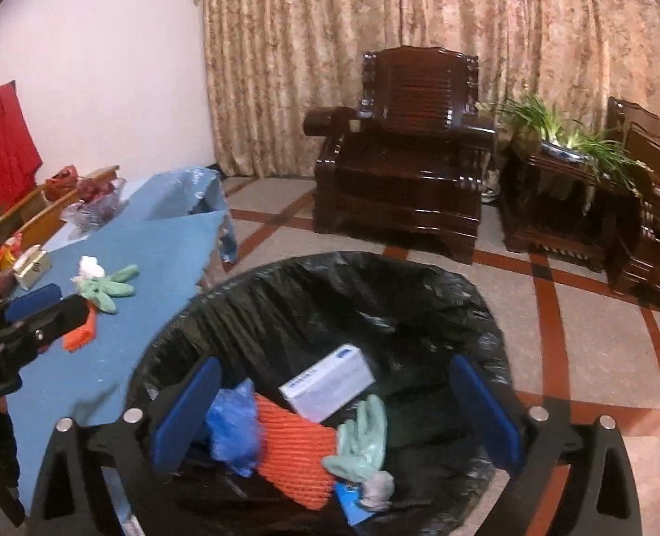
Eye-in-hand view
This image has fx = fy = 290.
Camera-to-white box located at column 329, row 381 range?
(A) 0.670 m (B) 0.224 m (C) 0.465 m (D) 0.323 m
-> D
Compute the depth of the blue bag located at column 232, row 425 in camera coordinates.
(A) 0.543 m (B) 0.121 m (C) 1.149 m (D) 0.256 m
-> D
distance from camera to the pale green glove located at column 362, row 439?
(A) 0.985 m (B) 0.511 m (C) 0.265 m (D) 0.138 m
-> C
